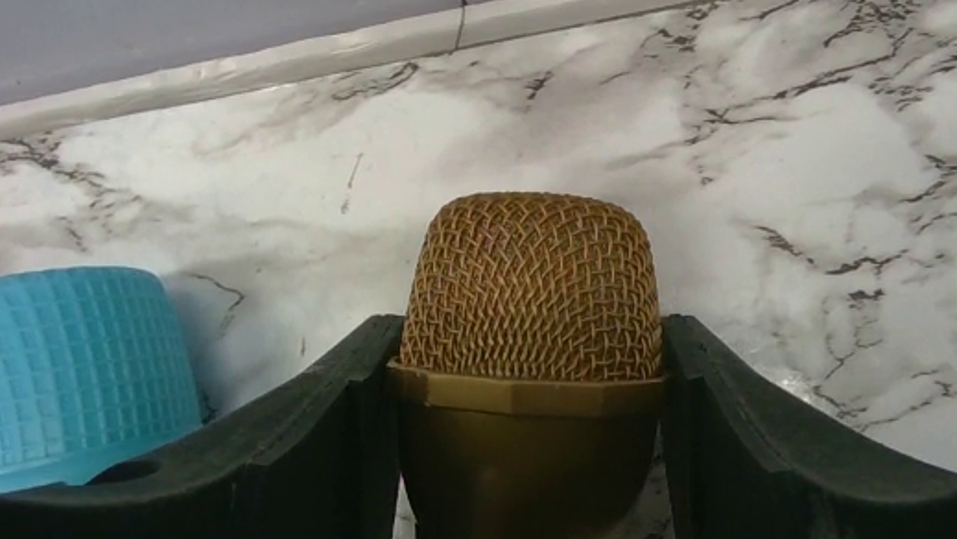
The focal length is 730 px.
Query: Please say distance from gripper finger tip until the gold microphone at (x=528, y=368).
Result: 3.7 cm
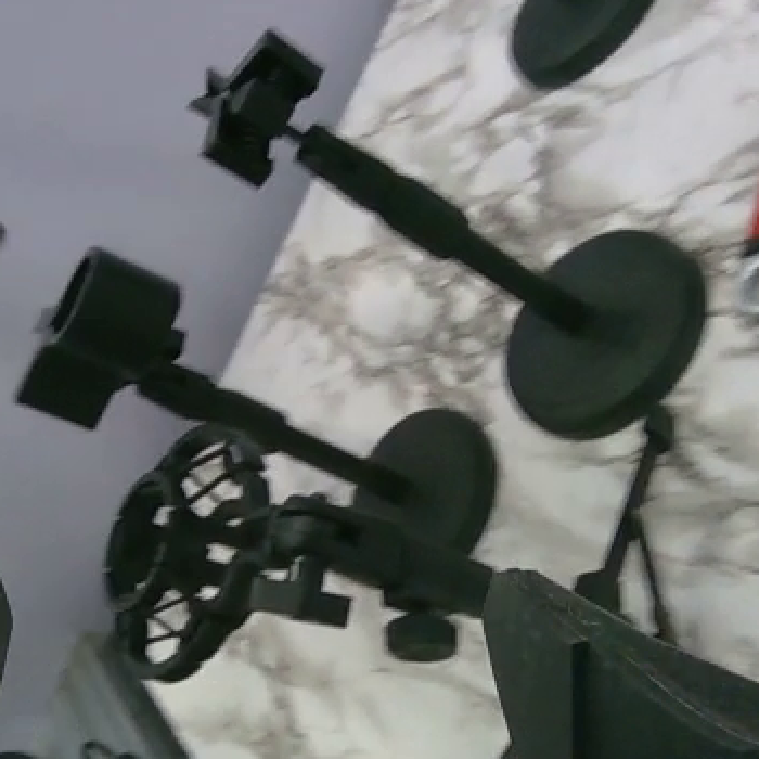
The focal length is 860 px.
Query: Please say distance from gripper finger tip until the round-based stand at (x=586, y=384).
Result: 30.3 cm
